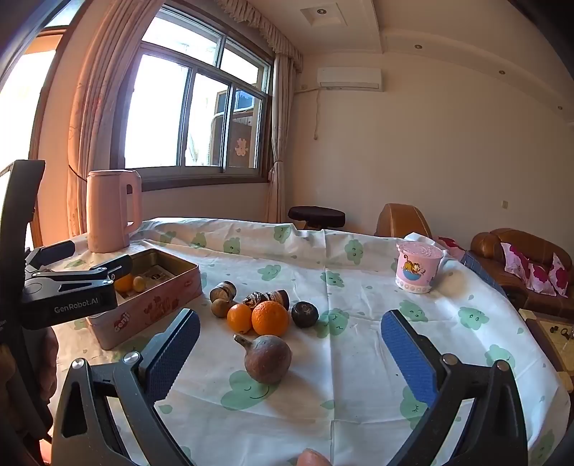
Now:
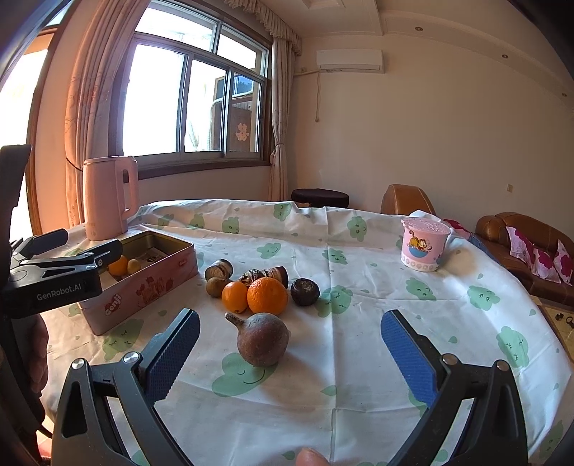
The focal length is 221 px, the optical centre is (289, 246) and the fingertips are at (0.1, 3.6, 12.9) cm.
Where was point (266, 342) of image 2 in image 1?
[272, 362]
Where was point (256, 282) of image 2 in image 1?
[260, 305]
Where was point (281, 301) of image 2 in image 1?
[283, 323]
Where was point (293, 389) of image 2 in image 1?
[295, 403]
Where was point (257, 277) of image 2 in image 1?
[260, 300]
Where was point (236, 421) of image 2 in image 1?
[244, 432]
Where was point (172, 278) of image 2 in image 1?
[178, 298]
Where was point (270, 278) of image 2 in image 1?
[273, 301]
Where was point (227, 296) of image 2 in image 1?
[232, 317]
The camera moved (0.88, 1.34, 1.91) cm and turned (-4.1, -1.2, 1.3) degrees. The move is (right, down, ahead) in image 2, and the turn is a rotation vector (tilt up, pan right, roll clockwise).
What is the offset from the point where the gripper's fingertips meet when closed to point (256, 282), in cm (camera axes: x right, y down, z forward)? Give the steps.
Same point in image 1: (260, 305)
Lens distortion: small
With the camera's turn undone = (260, 305) rotated by (4.1, 1.2, -1.3) degrees = (266, 289)
Disparity in x = 266 - 256 = 10 px
Pixels from centre = 266 - 289 = -23 px
Depth = (focal length × move right - pixels from centre × move ahead) / disparity = (221 × 0.88 - (-23) × 1.91) / 10 = (194.48 - (-43.93)) / 10 = 238.41 / 10 = 23.8 cm
Right of the camera = (x - centre x) × depth / focal length = (256 - 289) × 23.8 / 221 = -3.6 cm
Down from the camera = (y - centre y) × depth / focal length = (282 - 246) × 23.8 / 221 = 3.9 cm
From the fingertips = (right, down, depth) - fingertips = (-3.6, 3.9, 23.8) - (0.1, 3.6, 12.9) = (-3.7, 0.3, 10.9) cm
Between the fingers? no
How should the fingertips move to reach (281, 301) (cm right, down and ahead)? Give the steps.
Same point in image 1: (283, 323)
Lens distortion: small
With the camera's turn undone = (283, 323) rotated by (4.1, 1.2, -1.3) degrees = (289, 306)
Disparity in x = 289 - 281 = 8 px, too small to triangulate
Estimated depth ≈ 23.8 cm
Right of the camera = (x - centre x) × depth / focal length = (281 - 289) × 23.8 / 221 = -0.9 cm
Down from the camera = (y - centre y) × depth / focal length = (301 - 246) × 23.8 / 221 = 5.9 cm
From the fingertips = (right, down, depth) - fingertips = (-0.9, 5.9, 23.8) - (0.1, 3.6, 12.9) = (-1.0, 2.3, 10.9) cm
Between the fingers? no
